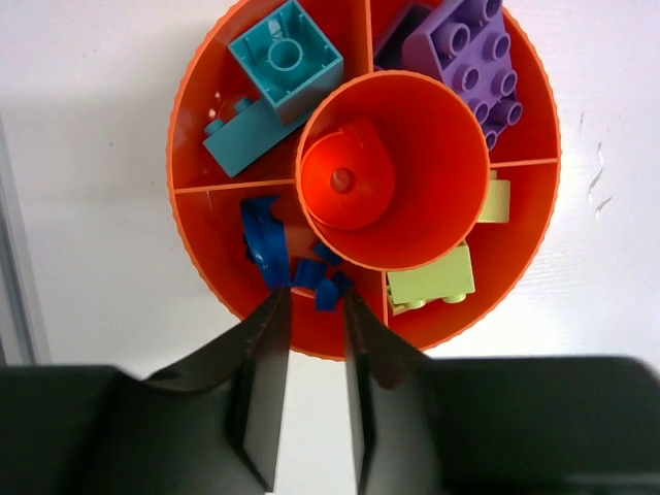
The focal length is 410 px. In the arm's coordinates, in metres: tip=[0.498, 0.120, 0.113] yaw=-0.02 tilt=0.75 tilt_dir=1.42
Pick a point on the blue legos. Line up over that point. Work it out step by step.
Blue legos: at (270, 242)
Spot straight below the gripper: (306, 267)
Gap right in the picture ≈ -0.018 m
Gap up in the picture ≈ 0.016 m
Picture right, in the arm's axes = (cos(yaw), sin(yaw)) = (cos(-0.02), sin(-0.02)) = (1.000, -0.020)
Picture up, in the arm's axes = (-sin(yaw), cos(yaw)) = (0.020, 1.000)
Move = gap right * picture right + gap up * picture up = -0.018 * (1.000, -0.020) + 0.016 * (0.020, 1.000) = (-0.018, 0.016) m
New position = tip + move = (0.498, 0.120) + (-0.018, 0.016) = (0.480, 0.136) m
Length of the move = sqrt((-0.018)^2 + 0.016^2) = 0.024 m
Lined up before the move (within 0.02 m)? 0.024 >= 0.02, so no
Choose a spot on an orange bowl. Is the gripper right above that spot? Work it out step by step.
Orange bowl: at (521, 235)
Spot straight below the gripper: (306, 267)
Gap right in the picture ≈ 0.090 m
Gap up in the picture ≈ 0.020 m
Picture right, in the arm's axes = (cos(yaw), sin(yaw)) = (cos(-0.02), sin(-0.02)) = (1.000, -0.020)
Picture up, in the arm's axes = (-sin(yaw), cos(yaw)) = (0.020, 1.000)
Move = gap right * picture right + gap up * picture up = 0.090 * (1.000, -0.020) + 0.020 * (0.020, 1.000) = (0.090, 0.018) m
New position = tip + move = (0.498, 0.120) + (0.090, 0.018) = (0.588, 0.138) m
Length of the move = sqrt(0.090^2 + 0.018^2) = 0.092 m
Lined up (within 0.02 m)? 0.092 >= 0.02, so no
